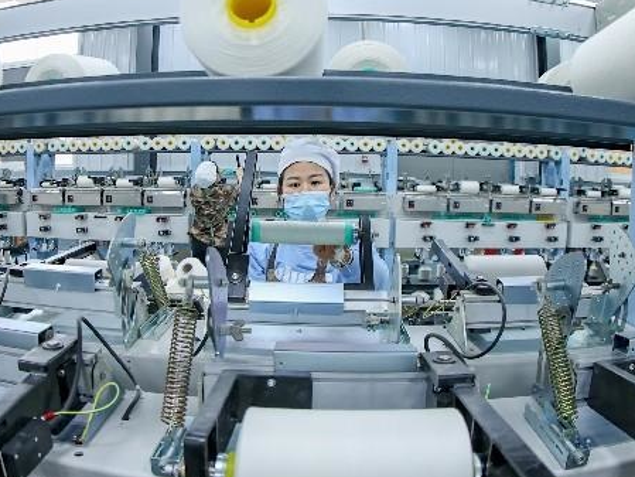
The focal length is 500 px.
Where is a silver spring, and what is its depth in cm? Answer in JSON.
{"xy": [559, 364], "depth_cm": 44.6}
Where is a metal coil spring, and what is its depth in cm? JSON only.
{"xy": [178, 365], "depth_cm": 43.2}
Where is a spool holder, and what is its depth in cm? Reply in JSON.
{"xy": [488, 445], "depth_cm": 35.4}
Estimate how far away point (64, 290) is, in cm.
58.5
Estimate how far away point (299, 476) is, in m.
0.322
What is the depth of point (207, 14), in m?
0.472
